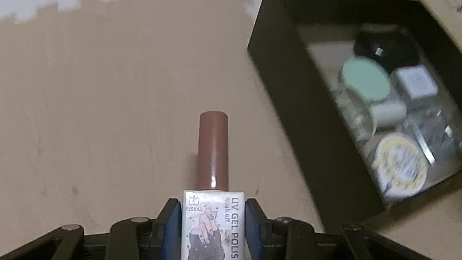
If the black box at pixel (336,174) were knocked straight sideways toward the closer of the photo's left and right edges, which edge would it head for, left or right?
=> right
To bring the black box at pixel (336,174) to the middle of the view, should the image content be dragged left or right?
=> left
